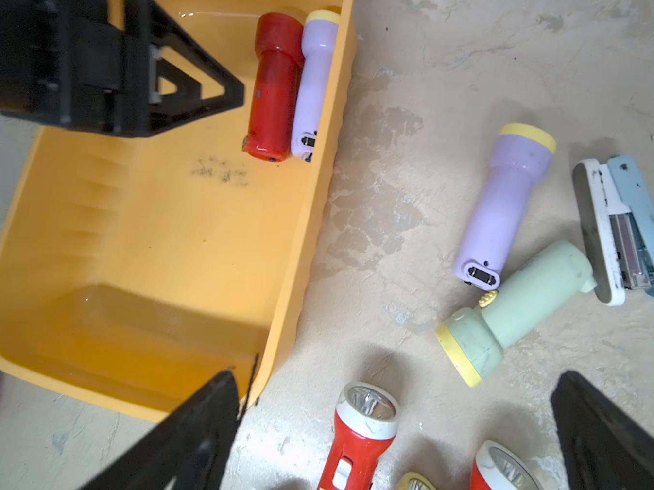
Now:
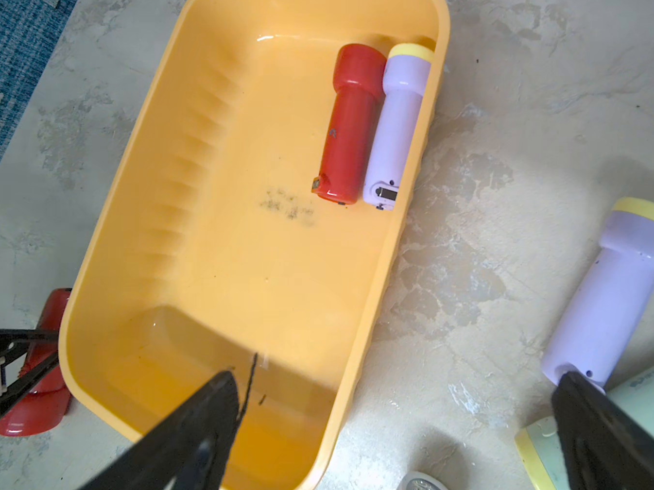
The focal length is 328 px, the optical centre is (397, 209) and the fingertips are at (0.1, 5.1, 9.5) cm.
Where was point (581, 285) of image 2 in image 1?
[479, 200]
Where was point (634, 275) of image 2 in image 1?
[515, 183]
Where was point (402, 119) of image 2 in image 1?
[321, 76]
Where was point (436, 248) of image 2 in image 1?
[362, 192]
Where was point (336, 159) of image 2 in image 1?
[264, 117]
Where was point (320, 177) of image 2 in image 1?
[250, 134]
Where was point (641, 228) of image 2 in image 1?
[515, 144]
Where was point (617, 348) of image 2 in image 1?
[506, 240]
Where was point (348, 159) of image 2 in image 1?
[275, 117]
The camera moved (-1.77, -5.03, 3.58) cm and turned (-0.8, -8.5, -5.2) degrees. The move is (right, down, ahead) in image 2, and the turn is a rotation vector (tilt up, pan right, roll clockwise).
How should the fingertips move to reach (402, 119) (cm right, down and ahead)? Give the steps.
In image 1: (321, 76)
Lens distortion: small, but non-square pixels can throw off triangulation
Depth by eye ≈ 26.4 cm
Right of the camera ≈ 0.4 cm
Down from the camera ≈ -6.7 cm
From the fingertips = (right, down, depth) − fingertips = (0.4, -6.7, 26.4) − (0.1, 5.1, 9.5) = (0.3, -11.8, 16.9) cm
Would the fingertips close on that exact spot? no
